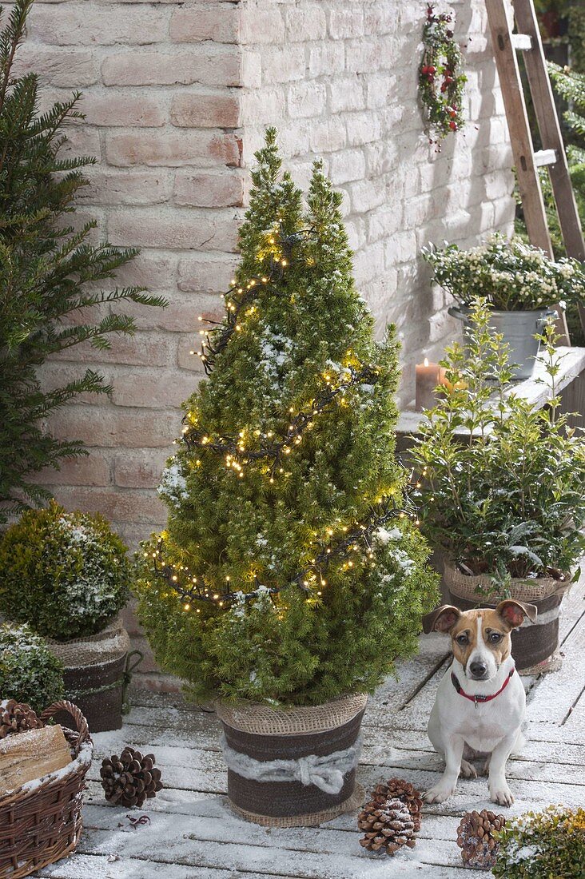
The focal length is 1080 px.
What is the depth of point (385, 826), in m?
2.584
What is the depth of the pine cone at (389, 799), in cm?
267.6
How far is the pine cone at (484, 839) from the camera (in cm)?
250.4
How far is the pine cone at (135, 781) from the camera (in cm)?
279.7
